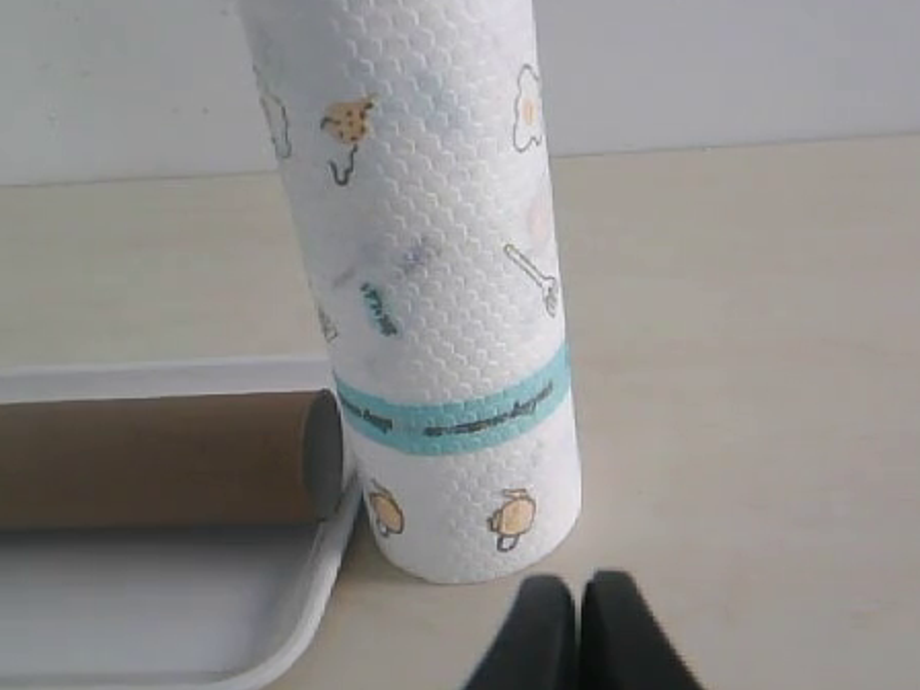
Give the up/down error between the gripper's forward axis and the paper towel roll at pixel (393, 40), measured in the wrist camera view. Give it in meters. Up by 0.062 meters
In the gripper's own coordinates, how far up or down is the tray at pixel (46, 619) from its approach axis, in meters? Down by 0.138 meters
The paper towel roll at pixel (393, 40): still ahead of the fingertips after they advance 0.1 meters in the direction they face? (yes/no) Yes
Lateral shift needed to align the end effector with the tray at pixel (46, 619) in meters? Left by 0.191 meters
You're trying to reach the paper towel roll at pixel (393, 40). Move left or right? Left
